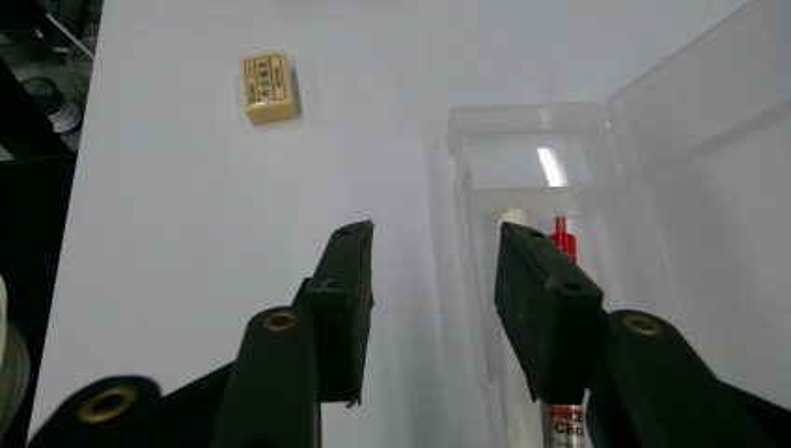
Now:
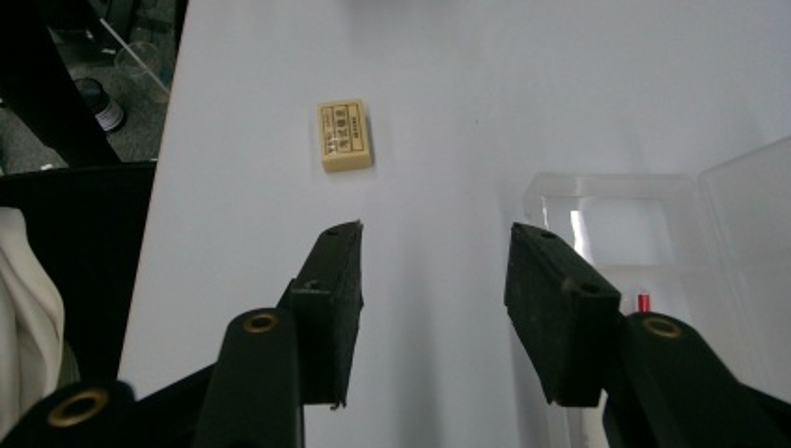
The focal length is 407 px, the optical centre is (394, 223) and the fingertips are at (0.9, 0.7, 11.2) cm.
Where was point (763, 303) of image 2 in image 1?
[665, 214]
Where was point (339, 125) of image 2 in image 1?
[261, 76]
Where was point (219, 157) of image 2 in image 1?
[144, 118]
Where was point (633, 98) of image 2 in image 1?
[548, 35]
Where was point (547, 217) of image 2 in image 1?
[468, 153]
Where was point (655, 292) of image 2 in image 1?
[573, 215]
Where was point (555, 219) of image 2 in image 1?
[476, 155]
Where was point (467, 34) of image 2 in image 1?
out of view
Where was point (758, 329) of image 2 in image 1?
[662, 240]
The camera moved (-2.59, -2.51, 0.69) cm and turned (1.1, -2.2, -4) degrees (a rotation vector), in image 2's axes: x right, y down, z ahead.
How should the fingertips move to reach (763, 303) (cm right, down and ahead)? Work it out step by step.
Match in image 1: (665, 214)
Lens distortion: small
Without the rotation = (665, 214) rotated by (-1.1, 2.2, 4) degrees = (688, 242)
Disparity in x = 688 - 763 = -75 px
Pixels from centre = 688 - 394 = 294 px
Depth = (focal length * move right - pixels from centre * move ahead) / disparity = (407 * (-2.59) - 294 * 0.69) / (-75) = (-1054.13 - 202.86) / (-75) = -1256.99 / (-75) = 16.8 cm
Right of the camera ~ 15.4 cm
Down from the camera ~ 3.3 cm
From the fingertips = (right, down, depth) - fingertips = (15.4, 3.3, 16.8) - (0.9, 0.7, 11.2) = (14.5, 2.6, 5.6) cm
Between the fingers? no
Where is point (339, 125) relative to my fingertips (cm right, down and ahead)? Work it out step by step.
Match in image 1: (261, 76)
Lens distortion: small
Without the rotation = (261, 76) rotated by (-1.1, 2.2, 4) degrees = (289, 78)
Disparity in x = 289 - 339 = -50 px
Pixels from centre = 289 - 394 = -105 px
Depth = (focal length * move right - pixels from centre * move ahead) / disparity = (407 * (-2.59) - (-105) * 0.69) / (-50) = (-1054.13 - (-72.45)) / (-50) = -981.68 / (-50) = 19.6 cm
Right of the camera = (x - centre x) * depth / focal length = (339 - 394) * 19.6 / 407 = -2.6 cm
Down from the camera = (y - centre y) * depth / focal length = (125 - 223) * 19.6 / 407 = -4.7 cm
From the fingertips = (right, down, depth) - fingertips = (-2.6, -4.7, 19.6) - (0.9, 0.7, 11.2) = (-3.5, -5.4, 8.4) cm
Between the fingers? no
